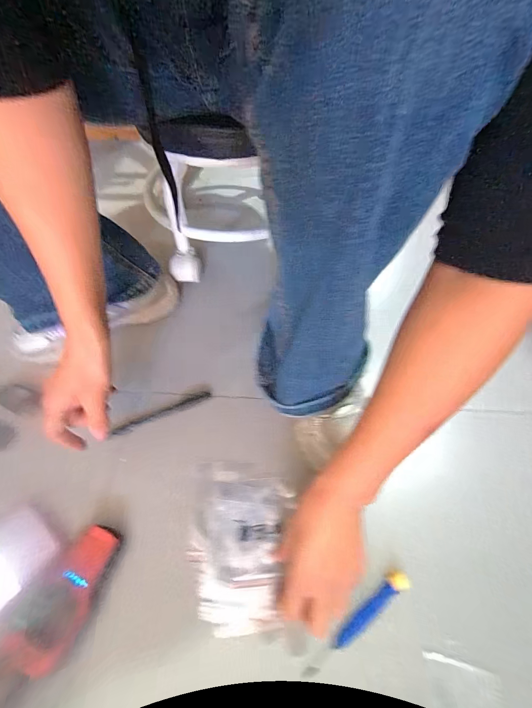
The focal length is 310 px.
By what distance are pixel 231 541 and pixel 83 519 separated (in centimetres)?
16.5

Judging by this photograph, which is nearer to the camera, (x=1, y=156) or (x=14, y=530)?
(x=1, y=156)

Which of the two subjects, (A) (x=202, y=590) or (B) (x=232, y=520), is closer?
(A) (x=202, y=590)

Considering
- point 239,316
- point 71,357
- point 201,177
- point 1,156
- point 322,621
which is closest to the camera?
point 1,156

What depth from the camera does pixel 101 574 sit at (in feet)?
1.02

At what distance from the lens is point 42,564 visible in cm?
31.9

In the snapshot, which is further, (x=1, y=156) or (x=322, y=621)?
(x=322, y=621)

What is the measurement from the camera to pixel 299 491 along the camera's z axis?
0.35 metres

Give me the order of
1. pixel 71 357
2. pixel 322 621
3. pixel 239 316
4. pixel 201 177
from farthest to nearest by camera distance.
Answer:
pixel 201 177 → pixel 239 316 → pixel 71 357 → pixel 322 621

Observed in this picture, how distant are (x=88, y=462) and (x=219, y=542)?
187mm

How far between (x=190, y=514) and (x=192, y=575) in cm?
5.9

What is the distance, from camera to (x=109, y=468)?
385 mm

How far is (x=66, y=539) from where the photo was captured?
0.33 metres

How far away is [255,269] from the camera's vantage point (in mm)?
567

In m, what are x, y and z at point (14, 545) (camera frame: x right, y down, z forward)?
(-0.262, 0.200, 0.327)

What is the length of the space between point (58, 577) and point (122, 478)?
104mm

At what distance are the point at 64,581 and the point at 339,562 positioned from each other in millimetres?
266

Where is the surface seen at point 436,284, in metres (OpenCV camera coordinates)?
(0.115, -0.047, 0.212)

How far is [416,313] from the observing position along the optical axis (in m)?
0.23

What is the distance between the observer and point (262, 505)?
1.168ft

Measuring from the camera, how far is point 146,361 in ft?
1.53

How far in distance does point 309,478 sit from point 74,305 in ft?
0.98

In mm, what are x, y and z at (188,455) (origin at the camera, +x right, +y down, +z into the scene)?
(-99, 130, 401)
